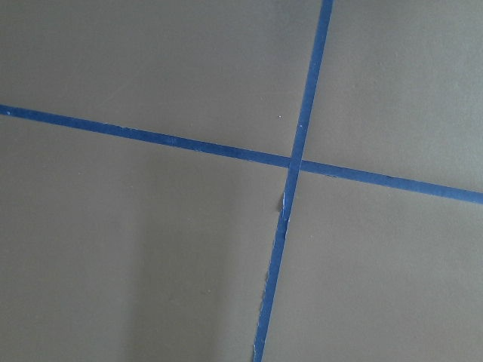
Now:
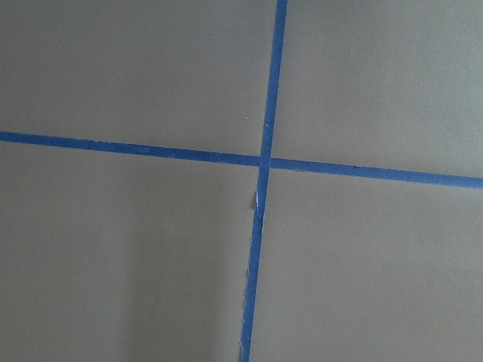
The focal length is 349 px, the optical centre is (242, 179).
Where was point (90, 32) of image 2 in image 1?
[126, 13]
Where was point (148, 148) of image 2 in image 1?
[175, 139]
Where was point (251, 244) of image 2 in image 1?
[274, 247]
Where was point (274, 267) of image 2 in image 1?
[295, 272]
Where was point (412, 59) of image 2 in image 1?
[459, 69]
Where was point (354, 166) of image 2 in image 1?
[387, 176]
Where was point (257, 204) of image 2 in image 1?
[283, 207]
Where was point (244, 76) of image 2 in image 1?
[282, 73]
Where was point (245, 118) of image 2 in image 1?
[279, 117]
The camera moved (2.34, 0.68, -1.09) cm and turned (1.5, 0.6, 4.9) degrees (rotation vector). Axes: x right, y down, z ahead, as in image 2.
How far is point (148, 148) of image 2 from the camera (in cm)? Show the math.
Match in image 1: (175, 139)
Lens distortion: small
Corrected for the turn = (175, 139) rotated by (-1.5, -0.6, -4.9) degrees = (169, 154)
Parallax in x = 169 - 148 = 21 px
Pixels from centre = 169 - 242 = -73 px
Depth = (focal length * move right - pixels from centre * move ahead) / parallax = (349 * 2.34 - (-73) * (-1.09)) / 21 = (816.66 - 79.57) / 21 = 737.09 / 21 = 35.1 cm
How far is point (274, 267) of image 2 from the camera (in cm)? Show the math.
Match in image 1: (295, 272)
Lens distortion: small
Corrected for the turn = (295, 272) rotated by (-1.5, -0.6, -4.9) degrees = (300, 277)
Parallax in x = 300 - 274 = 26 px
Pixels from centre = 300 - 242 = 58 px
Depth = (focal length * move right - pixels from centre * move ahead) / parallax = (349 * 2.34 - 58 * (-1.09)) / 26 = (816.66 - (-63.22)) / 26 = 879.88 / 26 = 33.8 cm
